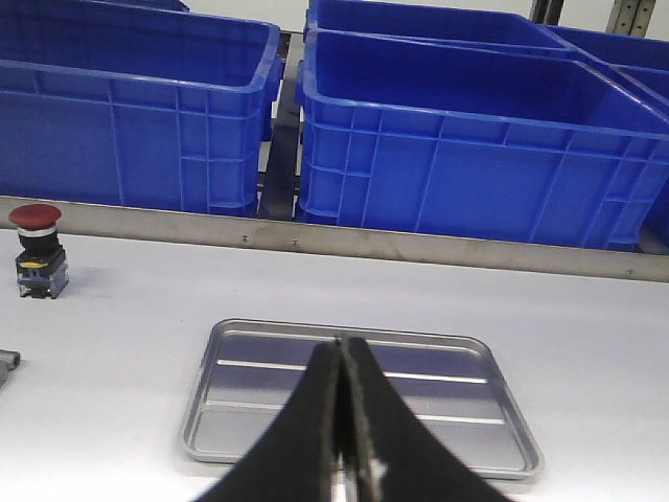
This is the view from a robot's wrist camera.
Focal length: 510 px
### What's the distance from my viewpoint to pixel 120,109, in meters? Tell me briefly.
Along the camera's viewing axis, pixel 120,109 is 0.515 meters out.

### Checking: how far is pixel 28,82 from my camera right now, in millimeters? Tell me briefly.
Pixel 28,82 sits 499 millimeters from the camera.

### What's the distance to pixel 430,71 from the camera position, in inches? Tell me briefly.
The z-distance from the camera to pixel 430,71 is 31.7 inches.

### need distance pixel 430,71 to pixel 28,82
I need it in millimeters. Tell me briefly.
As the crow flies, pixel 430,71 to pixel 28,82 is 551 millimeters.

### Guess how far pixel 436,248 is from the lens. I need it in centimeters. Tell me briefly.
Relative to the camera, pixel 436,248 sits at a depth of 60.3 centimeters.

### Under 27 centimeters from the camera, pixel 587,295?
nope

